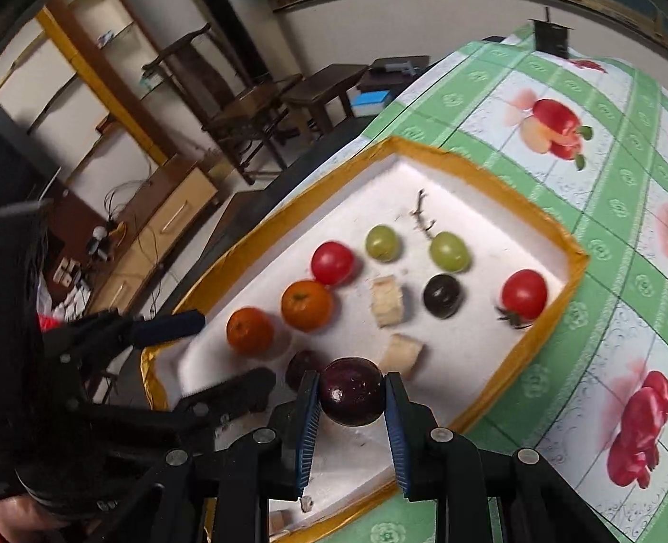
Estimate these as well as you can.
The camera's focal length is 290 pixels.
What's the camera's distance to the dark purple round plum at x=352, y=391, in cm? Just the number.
10.4

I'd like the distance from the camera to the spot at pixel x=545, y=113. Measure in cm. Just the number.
21.2

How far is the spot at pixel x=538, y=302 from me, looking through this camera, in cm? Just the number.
14.2

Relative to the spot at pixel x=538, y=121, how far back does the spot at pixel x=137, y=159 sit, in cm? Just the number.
124.8

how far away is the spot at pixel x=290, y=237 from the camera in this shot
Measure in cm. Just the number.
24.3

